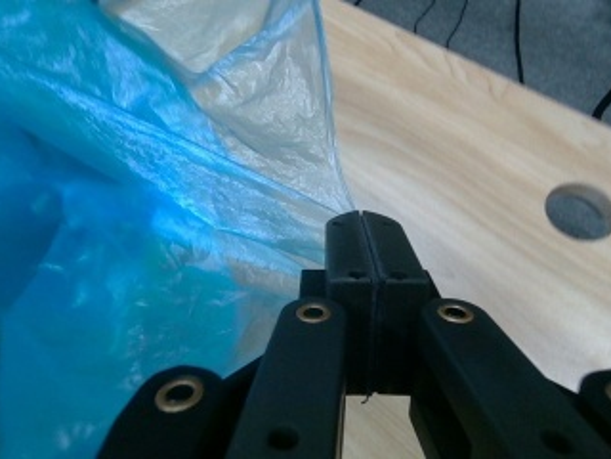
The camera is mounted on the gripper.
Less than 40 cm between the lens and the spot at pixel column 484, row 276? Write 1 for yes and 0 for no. 1
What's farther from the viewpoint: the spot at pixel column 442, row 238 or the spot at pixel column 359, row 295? spot at pixel column 442, row 238
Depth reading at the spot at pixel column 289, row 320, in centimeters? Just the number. 7.2
